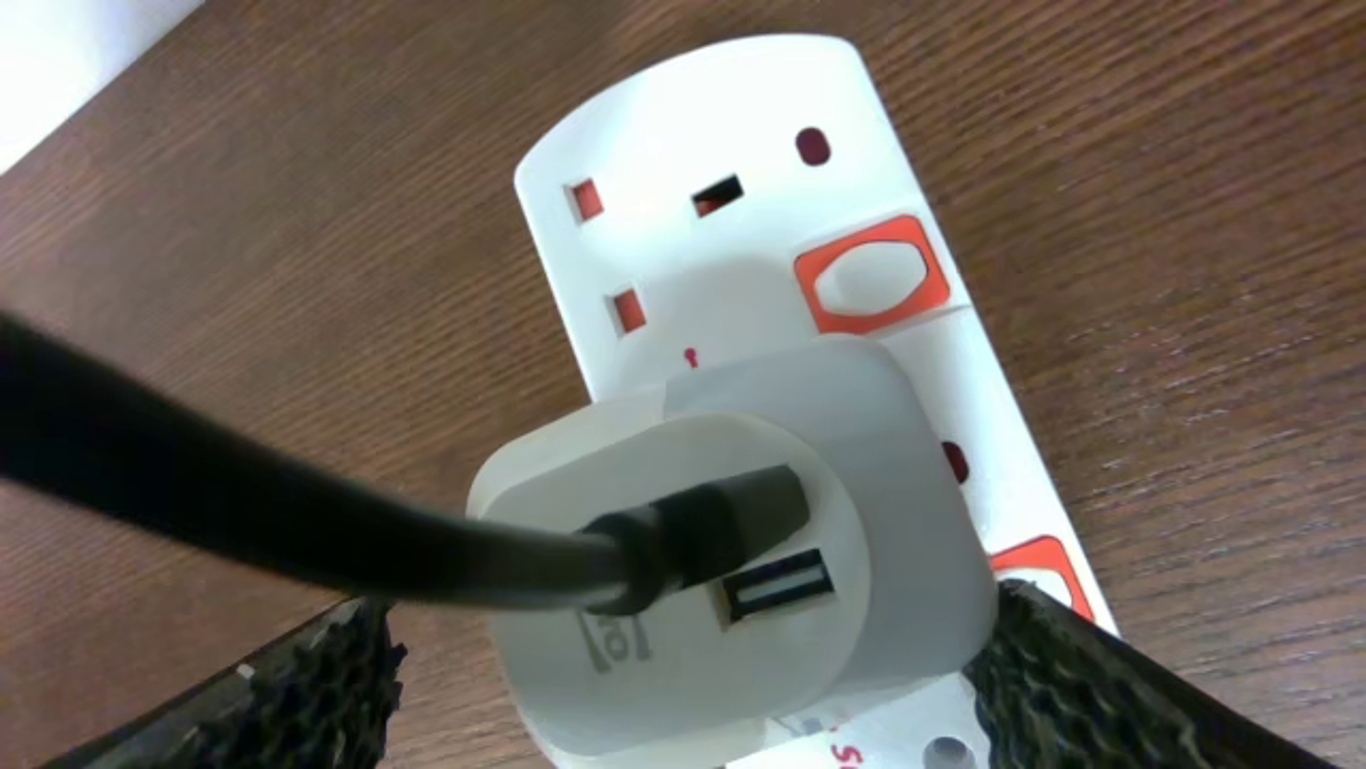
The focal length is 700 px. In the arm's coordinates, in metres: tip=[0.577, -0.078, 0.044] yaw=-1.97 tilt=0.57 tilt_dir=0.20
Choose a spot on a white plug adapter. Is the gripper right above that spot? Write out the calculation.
White plug adapter: pixel (671, 686)
Going straight down, the gripper lands at: (675, 636)
Gap right in the image: about 0.003 m
Gap up in the image: about -0.003 m
Image right, in the arm's axes = (cos(yaw), sin(yaw)) = (cos(-1.97), sin(-1.97)) = (-0.389, -0.921)
Image up, in the arm's axes = (-sin(yaw), cos(yaw)) = (0.921, -0.389)
Move = gap right * image right + gap up * image up = 0.003 * (-0.389, -0.921) + (-0.003) * (0.921, -0.389) = (-0.004, -0.002) m
Target = tip + move = (0.577, -0.078) + (-0.004, -0.002) = (0.573, -0.080) m
Distance to move = sqrt((-0.004)^2 + (-0.002)^2) = 0.004 m
Lined up (within 0.02 m)? 0.004 < 0.02, so yes
